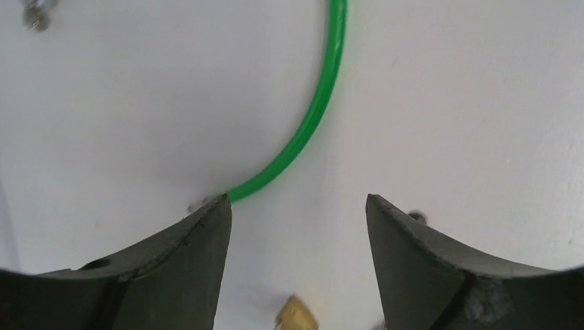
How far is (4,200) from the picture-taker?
1.471 feet

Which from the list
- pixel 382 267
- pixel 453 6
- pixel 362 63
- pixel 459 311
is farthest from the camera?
pixel 362 63

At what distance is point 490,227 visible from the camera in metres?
0.210

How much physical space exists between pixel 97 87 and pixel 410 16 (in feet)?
0.960

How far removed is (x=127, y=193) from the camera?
1.128 ft

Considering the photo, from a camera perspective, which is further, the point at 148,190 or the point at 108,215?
the point at 108,215

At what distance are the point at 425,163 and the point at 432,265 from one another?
6.15 inches

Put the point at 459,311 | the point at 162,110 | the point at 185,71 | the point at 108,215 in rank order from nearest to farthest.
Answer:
the point at 459,311
the point at 185,71
the point at 162,110
the point at 108,215

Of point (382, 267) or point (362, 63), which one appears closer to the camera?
point (382, 267)

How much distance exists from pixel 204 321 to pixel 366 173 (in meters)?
0.157

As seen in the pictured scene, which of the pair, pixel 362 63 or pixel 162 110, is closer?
pixel 362 63

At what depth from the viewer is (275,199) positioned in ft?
0.891

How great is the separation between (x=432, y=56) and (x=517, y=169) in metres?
0.088

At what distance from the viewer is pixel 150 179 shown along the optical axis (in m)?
0.325

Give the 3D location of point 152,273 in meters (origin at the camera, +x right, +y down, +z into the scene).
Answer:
(-0.031, 0.024, 0.072)

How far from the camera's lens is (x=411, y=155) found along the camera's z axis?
8.61 inches

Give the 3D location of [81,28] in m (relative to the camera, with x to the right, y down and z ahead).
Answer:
(-0.200, -0.130, 0.311)

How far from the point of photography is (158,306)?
0.246 ft

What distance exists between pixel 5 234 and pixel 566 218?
632mm

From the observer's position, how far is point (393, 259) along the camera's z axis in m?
0.105

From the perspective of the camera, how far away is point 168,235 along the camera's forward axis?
97mm

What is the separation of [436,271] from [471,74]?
0.537ft

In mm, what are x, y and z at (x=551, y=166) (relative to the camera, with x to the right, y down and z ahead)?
(156, 1, 188)
